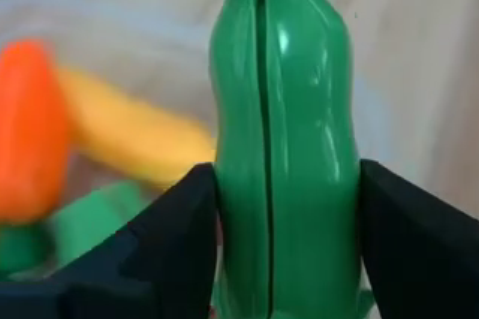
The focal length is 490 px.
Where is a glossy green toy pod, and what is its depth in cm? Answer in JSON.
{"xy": [292, 300], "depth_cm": 9.1}
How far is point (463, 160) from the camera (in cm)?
26.5
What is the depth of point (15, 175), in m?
0.18
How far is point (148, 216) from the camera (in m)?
0.08
